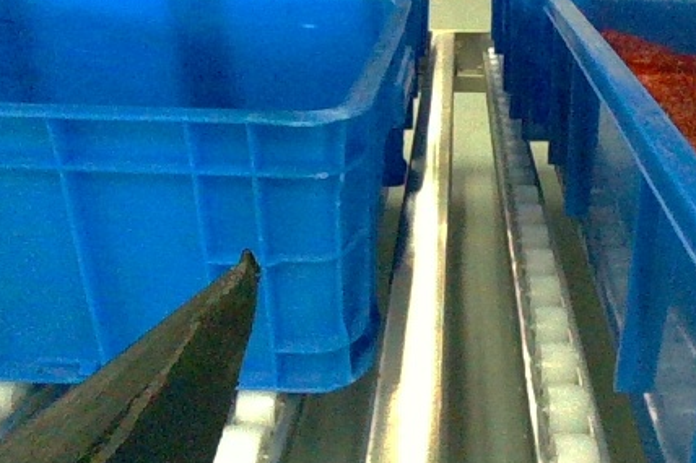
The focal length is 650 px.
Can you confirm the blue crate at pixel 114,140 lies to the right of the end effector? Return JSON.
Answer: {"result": false}
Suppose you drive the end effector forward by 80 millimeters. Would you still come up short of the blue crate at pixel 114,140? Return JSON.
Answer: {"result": true}
